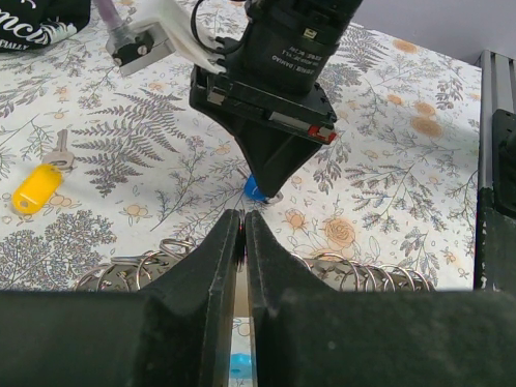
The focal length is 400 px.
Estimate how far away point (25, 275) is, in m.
0.27
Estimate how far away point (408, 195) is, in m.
0.39
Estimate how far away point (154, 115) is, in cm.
41.0
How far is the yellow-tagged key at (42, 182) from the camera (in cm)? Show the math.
Physical size ≈ 4.5 cm
Edge pixels: (18, 211), (56, 167)
Size in the image = sqrt((56 - 18)^2 + (211 - 167)^2) = 58 px
Distance from the camera = focal length * physical size / size in the image = 400 * 4.5 / 58 = 31.0 cm
